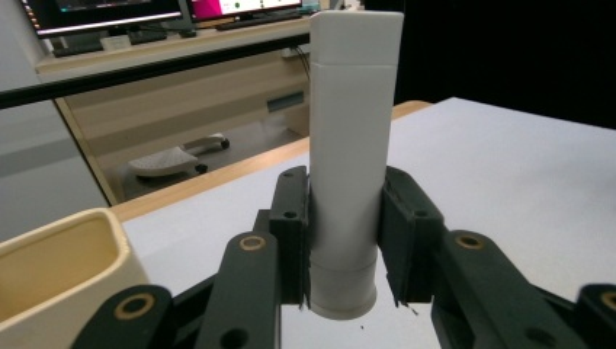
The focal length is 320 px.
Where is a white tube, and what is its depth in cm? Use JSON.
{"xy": [353, 37], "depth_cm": 7.6}
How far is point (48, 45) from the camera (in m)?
1.364
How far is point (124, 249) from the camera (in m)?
0.167
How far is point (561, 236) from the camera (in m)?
0.282
